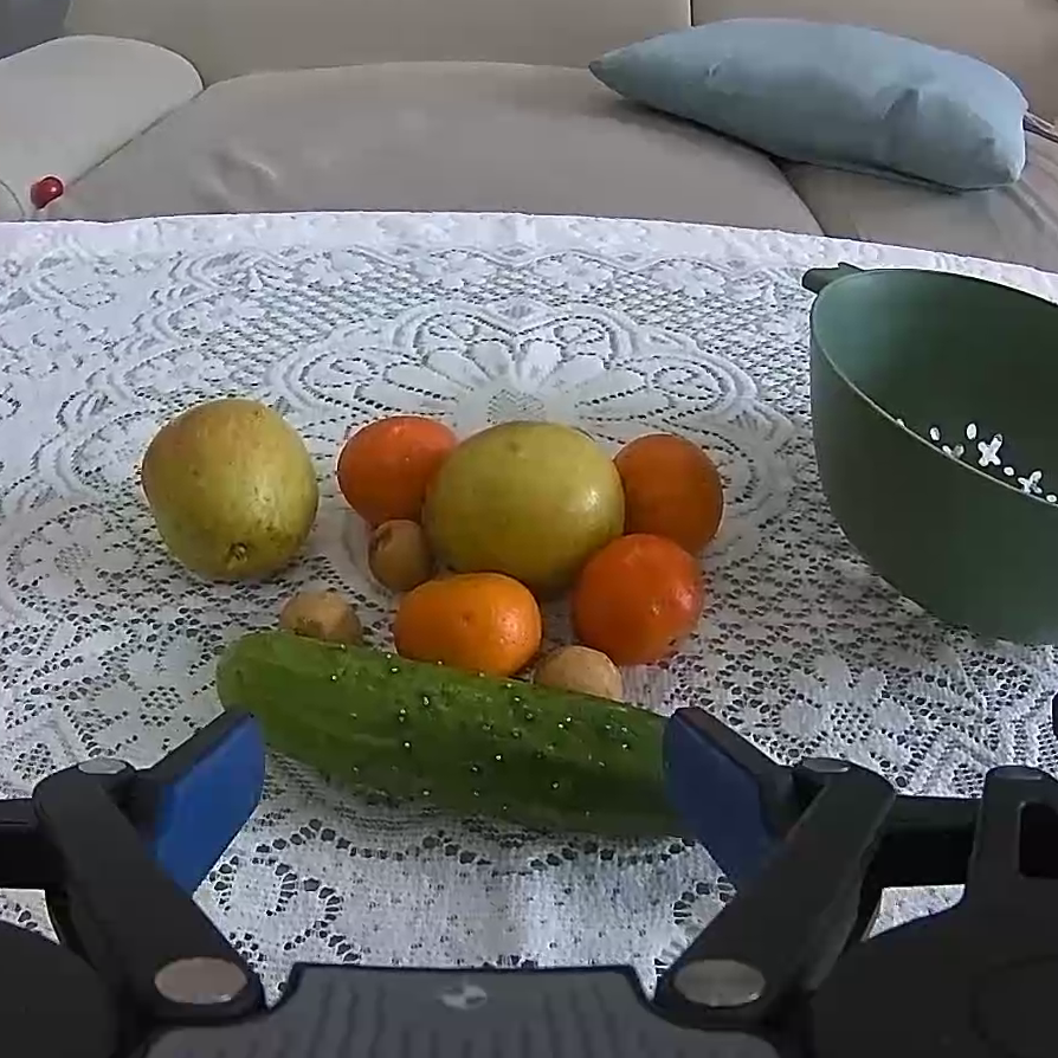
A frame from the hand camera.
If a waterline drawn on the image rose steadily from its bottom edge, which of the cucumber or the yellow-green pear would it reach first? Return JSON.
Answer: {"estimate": "the cucumber"}
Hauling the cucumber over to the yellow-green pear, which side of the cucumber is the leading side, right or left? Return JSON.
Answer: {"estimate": "left"}
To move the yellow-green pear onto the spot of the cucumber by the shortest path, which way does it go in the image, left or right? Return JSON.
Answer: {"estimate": "right"}
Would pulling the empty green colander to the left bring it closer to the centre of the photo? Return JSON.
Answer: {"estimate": "yes"}
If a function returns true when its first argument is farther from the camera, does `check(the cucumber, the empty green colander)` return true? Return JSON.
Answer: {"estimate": "no"}
